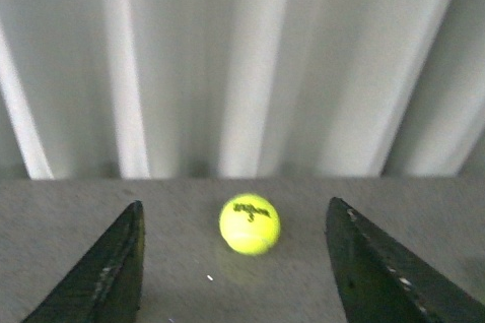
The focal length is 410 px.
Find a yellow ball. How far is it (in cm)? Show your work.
Position in the image: (249, 220)
Edge pixels: (219, 224), (279, 224)
Size in pixels = 279 - 219 = 60 px
Actual size ~ 6.9 cm
Depth = focal length * actual size / size in pixels = 410 * 6.9 / 60 = 47.1 cm
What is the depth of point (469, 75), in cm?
49.7
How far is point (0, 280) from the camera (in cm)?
44.8
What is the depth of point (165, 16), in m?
0.440
